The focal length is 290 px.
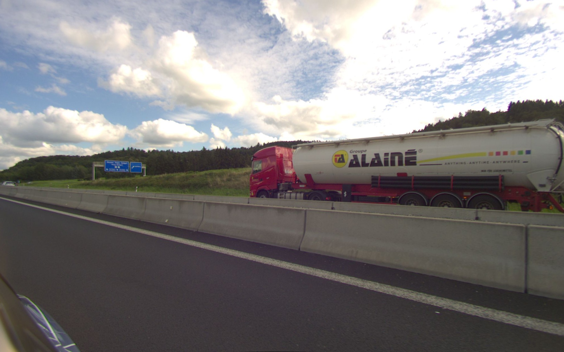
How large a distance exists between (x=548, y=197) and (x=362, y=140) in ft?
23.8

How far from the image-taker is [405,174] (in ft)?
43.3

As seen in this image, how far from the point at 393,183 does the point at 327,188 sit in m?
3.57

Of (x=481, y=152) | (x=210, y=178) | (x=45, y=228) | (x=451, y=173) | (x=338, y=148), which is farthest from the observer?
(x=210, y=178)

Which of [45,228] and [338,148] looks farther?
[338,148]

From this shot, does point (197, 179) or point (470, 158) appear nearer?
point (470, 158)

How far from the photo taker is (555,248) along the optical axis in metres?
3.59

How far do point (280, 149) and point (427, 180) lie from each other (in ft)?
27.8

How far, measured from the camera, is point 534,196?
10.6 meters

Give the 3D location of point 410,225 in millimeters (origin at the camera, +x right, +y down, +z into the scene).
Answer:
(2141, 791, 4709)

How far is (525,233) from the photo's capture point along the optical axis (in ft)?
12.5

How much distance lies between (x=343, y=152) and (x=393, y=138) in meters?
2.53

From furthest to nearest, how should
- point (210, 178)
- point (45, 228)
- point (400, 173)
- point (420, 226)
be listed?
point (210, 178) > point (400, 173) > point (45, 228) > point (420, 226)

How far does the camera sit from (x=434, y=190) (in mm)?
12816

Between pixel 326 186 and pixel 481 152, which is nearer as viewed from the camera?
pixel 481 152

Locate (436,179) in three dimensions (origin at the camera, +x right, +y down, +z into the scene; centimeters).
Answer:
(673, 18, 1240)

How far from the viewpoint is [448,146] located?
12085 mm

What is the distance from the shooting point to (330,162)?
15515 mm

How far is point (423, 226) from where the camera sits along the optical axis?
15.0 ft

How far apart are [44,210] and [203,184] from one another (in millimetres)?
25950

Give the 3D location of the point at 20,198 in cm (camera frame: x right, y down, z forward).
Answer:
(-2165, 190, 2467)

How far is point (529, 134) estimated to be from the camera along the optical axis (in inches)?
416

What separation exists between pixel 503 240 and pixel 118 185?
6685 cm
